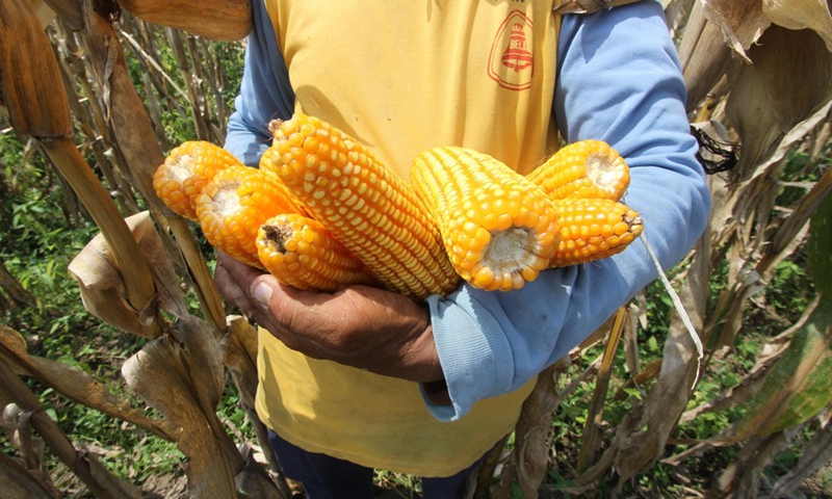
The Euclidean distance from the dried corn husk at <113, 285> to the blue sleeve cuff at <468, 352> measures 350 mm.
The Euclidean distance from the bundle of corn cobs at <398, 217> to the corn cob at <362, 205> measures 40 mm.
The span of the corn cob at <362, 205> along its longest direction is 188 mm.
In real life, the bundle of corn cobs is about 385 mm long.
The breadth of the dried corn husk at <113, 285> is about 101 mm.
